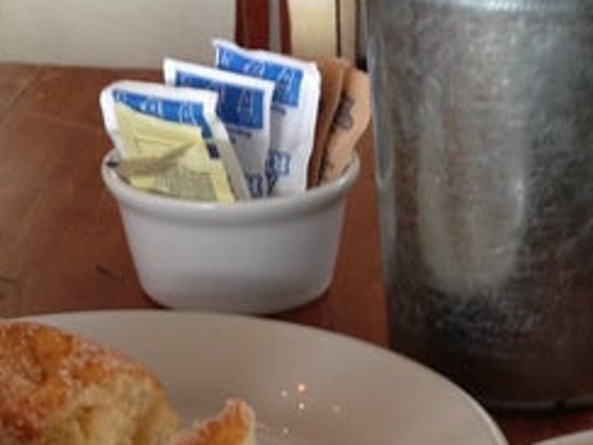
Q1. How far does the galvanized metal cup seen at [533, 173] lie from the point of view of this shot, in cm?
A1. Close to 60.9 cm.

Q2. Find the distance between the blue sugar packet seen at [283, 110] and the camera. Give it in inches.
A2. Roughly 27.7 in from the viewpoint.

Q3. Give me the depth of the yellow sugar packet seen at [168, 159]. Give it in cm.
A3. Maybe 69.3 cm.

